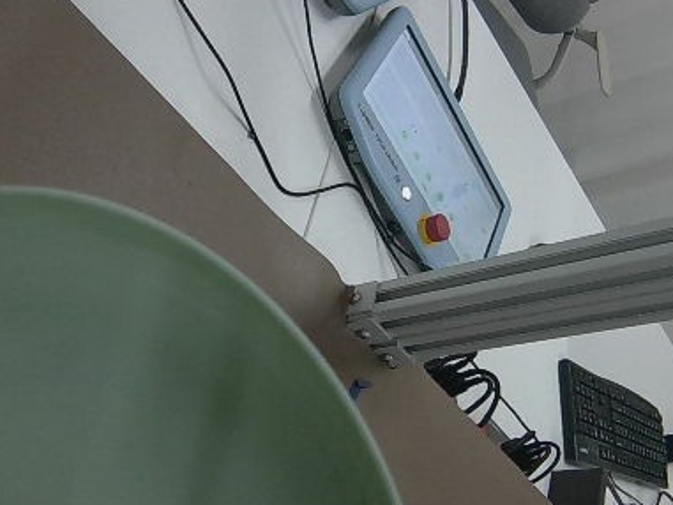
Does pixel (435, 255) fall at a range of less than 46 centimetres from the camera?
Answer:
No
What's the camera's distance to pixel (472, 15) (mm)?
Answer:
About 1168 millimetres.
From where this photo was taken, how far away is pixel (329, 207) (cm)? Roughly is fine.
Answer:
Somewhere near 79 centimetres.
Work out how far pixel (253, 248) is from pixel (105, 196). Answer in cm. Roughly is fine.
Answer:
Approximately 11 centimetres.
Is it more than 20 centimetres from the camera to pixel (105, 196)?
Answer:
Yes
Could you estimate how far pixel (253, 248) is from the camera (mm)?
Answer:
Roughly 517 millimetres from the viewpoint.
